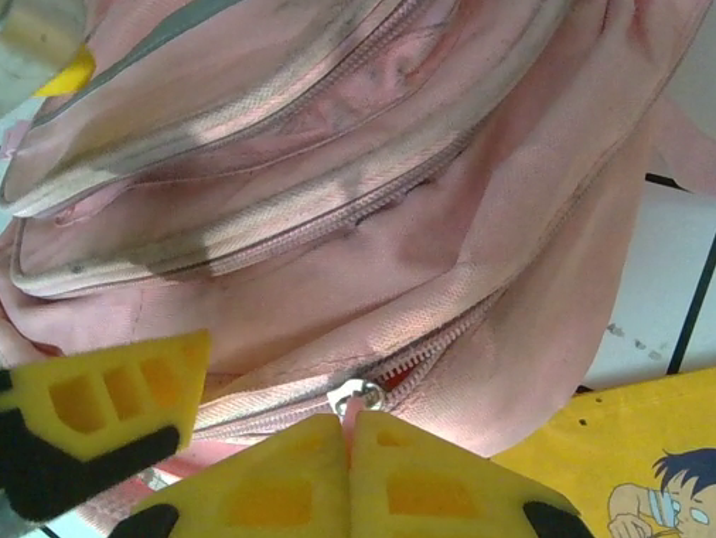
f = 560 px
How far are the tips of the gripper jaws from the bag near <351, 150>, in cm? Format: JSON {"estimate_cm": 7.1}
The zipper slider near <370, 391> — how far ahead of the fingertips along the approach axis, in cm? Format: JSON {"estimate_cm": 3.4}
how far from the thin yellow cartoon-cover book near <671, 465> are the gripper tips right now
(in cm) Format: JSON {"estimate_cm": 18.8}
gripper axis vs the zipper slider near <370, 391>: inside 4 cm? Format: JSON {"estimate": true}
